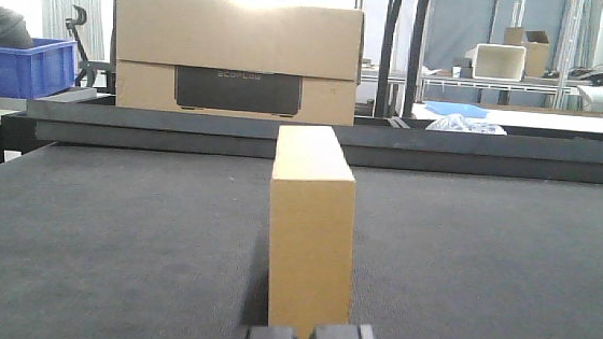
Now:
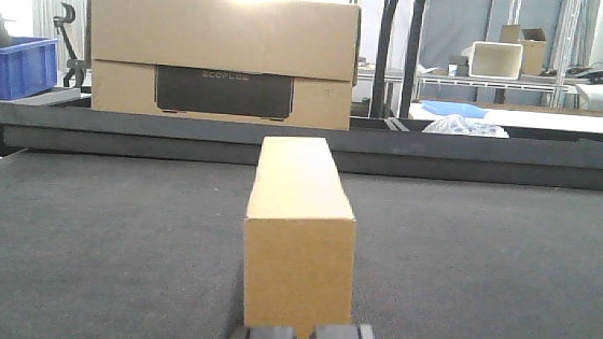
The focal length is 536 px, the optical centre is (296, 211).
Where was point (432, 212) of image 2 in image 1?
[431, 204]
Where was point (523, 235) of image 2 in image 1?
[518, 225]
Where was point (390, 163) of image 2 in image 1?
[392, 158]
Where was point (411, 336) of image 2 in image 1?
[408, 311]
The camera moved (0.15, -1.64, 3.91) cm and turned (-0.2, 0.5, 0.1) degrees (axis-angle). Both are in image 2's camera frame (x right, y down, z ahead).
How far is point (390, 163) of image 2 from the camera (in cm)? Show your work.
In image 1: (392, 158)
Lens distortion: small
Without the rotation = (392, 158) rotated by (0.2, -0.5, -0.1) degrees = (387, 156)
Shift in y = 156 - 163 = -7 px, too small to triangulate
Depth ~ 100.1 cm
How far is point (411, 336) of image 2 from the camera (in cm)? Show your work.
In image 1: (408, 311)
Lens distortion: small
Without the rotation = (408, 311) rotated by (0.2, -0.5, -0.1) degrees = (403, 309)
Shift in y = 309 - 336 = -27 px
Pixels from centre = 309 - 211 = 98 px
Depth = (focal length * move down - pixels from centre * move ahead) / shift = (536 * (-1.64) - 98 * 3.91) / (-27) = (-879.04 - 383.18) / (-27) = -1262.22 / (-27) = 46.7 cm
